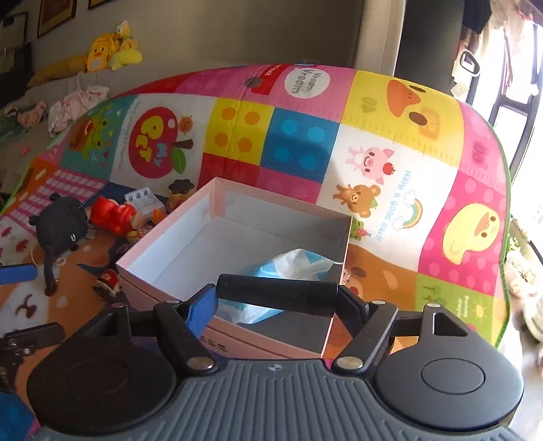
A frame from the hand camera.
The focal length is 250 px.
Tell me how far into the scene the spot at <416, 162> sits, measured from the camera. 32.4 centimeters
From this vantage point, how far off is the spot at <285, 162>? 37.0 centimeters
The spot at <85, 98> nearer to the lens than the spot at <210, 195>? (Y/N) N
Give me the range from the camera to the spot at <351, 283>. 30.8 centimeters
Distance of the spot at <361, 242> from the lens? 39.2 centimeters
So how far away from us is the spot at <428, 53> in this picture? 57.1 centimeters
